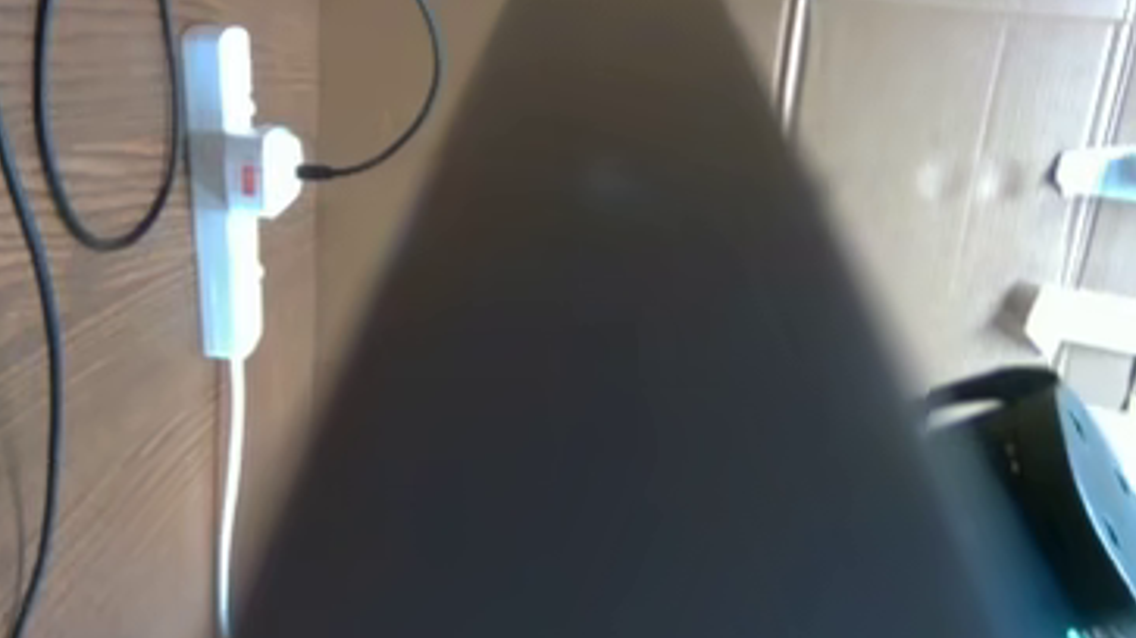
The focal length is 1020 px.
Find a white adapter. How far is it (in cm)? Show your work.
Location: (248, 154)
Edge pixels: (233, 26), (260, 334)
Size in pixels = sqrt((260 - 233)^2 + (334 - 26)^2) = 309 px
Actual size: about 19.7 cm
Distance from the camera = focal length * actual size / size in pixels = 1020 * 19.7 / 309 = 65.0 cm
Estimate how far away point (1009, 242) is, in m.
0.99
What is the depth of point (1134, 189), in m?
0.97
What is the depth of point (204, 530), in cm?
69.6
